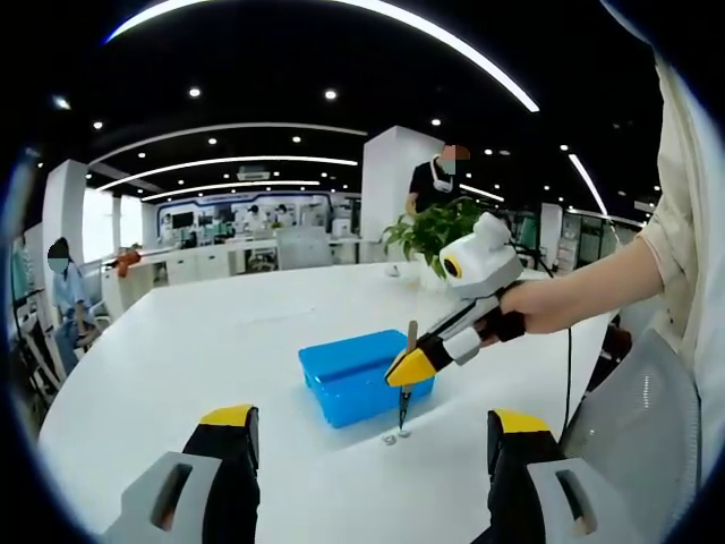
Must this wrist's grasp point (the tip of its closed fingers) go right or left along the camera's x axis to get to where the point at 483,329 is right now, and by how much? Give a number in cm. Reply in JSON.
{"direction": "right", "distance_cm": 10.0}

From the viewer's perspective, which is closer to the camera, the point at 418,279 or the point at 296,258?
the point at 418,279

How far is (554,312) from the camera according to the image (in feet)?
0.62

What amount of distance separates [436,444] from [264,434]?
0.653 ft

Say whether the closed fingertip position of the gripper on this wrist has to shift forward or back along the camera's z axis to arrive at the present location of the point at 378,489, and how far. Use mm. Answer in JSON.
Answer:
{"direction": "forward", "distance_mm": 56}

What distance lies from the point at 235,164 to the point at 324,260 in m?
4.19

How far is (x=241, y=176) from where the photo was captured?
4204mm

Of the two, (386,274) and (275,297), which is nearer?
(275,297)

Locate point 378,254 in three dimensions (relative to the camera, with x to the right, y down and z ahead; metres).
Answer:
(0.045, -0.556, 3.303)

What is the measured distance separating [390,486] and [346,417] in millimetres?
97

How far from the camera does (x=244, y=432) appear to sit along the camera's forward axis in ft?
0.23

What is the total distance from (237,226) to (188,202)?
1469 millimetres

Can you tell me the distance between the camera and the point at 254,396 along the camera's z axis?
285 mm

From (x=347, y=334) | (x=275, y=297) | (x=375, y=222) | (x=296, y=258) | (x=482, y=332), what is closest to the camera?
(x=482, y=332)

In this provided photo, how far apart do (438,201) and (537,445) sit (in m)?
1.74

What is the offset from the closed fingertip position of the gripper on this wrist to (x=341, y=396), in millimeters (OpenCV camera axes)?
(-39, 48, 118)

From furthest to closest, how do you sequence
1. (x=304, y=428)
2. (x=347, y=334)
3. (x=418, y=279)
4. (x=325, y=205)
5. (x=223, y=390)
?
(x=325, y=205)
(x=418, y=279)
(x=347, y=334)
(x=223, y=390)
(x=304, y=428)

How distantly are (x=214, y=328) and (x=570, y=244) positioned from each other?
645.0 centimetres

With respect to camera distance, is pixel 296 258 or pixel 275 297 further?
pixel 296 258

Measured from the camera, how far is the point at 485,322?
21.0cm

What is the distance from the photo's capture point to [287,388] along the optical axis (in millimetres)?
313

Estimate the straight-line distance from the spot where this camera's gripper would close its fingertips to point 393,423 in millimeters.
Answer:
177

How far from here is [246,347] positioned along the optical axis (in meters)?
0.41

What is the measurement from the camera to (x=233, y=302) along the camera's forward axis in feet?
2.13

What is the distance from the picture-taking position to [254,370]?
0.35 meters

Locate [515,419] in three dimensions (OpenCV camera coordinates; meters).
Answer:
(0.063, 0.056, 0.083)

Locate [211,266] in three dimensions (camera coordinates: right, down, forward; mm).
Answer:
(-1769, -296, 2123)
